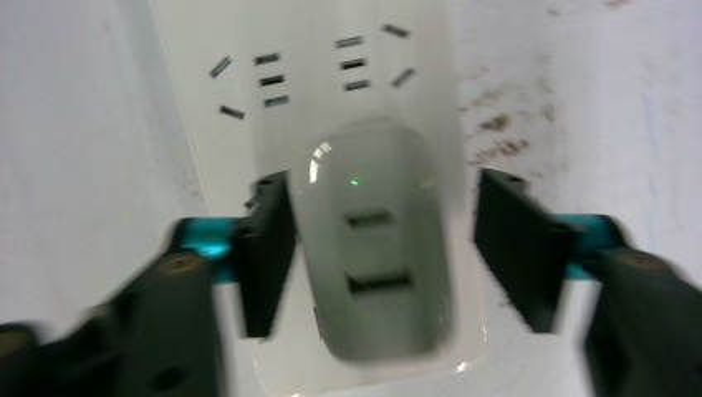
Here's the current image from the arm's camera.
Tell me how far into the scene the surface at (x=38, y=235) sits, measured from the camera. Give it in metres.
0.148m
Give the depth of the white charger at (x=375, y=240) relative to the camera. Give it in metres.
0.113m
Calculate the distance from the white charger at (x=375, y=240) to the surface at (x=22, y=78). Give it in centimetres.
14.5cm
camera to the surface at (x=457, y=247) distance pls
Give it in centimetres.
12.0cm
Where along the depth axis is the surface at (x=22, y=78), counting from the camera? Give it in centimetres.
13.5cm
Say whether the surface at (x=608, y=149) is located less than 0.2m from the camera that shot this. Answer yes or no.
yes
